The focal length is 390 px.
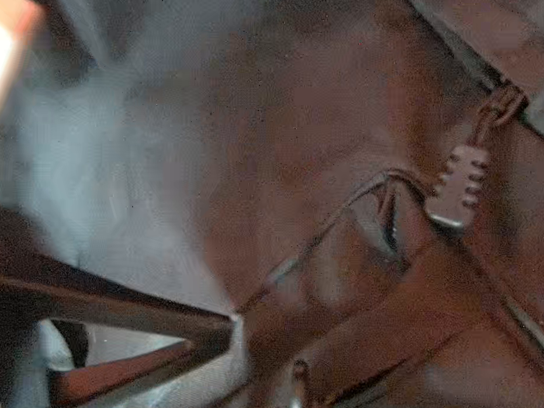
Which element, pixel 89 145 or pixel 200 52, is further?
pixel 89 145

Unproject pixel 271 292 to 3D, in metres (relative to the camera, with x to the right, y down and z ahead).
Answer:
(0.001, 0.035, 0.165)

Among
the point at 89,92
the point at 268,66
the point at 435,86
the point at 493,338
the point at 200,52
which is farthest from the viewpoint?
the point at 89,92

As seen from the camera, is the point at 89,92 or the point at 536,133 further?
the point at 89,92

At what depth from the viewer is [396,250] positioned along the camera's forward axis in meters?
0.141

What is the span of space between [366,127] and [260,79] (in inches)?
2.26

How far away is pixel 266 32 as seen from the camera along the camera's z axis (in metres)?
0.188

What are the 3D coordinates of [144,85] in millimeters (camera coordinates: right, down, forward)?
(-68, -60, 219)

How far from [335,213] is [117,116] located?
13.9cm

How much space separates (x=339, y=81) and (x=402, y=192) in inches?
2.07

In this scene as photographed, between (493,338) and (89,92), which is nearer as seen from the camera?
(493,338)

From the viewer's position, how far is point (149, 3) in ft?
0.698

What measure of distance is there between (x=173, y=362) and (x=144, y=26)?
16.6 centimetres

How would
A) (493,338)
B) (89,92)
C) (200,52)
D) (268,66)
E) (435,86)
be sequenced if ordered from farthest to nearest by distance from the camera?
1. (89,92)
2. (200,52)
3. (268,66)
4. (435,86)
5. (493,338)

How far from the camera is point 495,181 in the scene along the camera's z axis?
0.430 ft

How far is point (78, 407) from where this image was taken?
0.395ft

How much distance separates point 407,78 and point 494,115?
35 mm

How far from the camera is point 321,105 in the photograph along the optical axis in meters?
0.166

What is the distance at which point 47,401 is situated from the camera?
0.387 feet

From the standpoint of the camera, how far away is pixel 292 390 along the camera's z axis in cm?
8.8

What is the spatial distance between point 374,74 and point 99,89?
156 mm

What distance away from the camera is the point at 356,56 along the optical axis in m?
0.160

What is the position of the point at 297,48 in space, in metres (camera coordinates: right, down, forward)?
(0.012, -0.066, 0.177)
